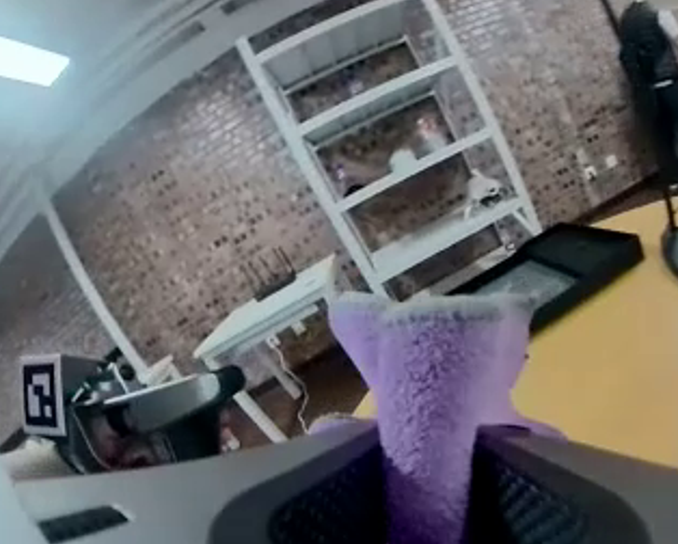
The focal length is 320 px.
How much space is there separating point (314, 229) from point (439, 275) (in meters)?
0.981

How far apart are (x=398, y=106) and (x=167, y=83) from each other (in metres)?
1.735

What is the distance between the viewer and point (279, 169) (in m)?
2.367

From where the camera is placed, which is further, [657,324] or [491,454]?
[657,324]

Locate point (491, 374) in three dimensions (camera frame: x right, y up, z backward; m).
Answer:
(0.043, -0.030, -0.085)

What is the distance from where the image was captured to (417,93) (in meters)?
1.987

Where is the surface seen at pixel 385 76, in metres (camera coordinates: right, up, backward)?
(0.260, 1.348, -2.050)

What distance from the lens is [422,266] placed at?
2.323 metres

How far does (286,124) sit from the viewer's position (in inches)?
62.18

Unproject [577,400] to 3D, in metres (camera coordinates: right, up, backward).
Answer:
(0.238, -0.139, -0.265)

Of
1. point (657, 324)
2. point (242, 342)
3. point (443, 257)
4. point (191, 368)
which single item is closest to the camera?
point (657, 324)

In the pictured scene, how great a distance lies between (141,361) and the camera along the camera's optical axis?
291.7cm

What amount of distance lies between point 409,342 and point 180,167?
2.814 metres

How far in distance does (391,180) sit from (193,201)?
1.667 metres

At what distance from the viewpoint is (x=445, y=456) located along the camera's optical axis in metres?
0.080

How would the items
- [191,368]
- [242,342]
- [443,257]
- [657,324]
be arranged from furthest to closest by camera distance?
[191,368]
[443,257]
[242,342]
[657,324]

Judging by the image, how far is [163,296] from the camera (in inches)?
109.82

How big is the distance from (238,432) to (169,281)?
1315 millimetres

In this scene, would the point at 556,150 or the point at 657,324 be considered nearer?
the point at 657,324

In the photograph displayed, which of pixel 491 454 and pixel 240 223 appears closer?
pixel 491 454

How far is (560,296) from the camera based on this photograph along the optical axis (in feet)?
1.262

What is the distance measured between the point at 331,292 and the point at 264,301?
0.597 m

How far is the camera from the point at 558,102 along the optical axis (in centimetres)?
189.8
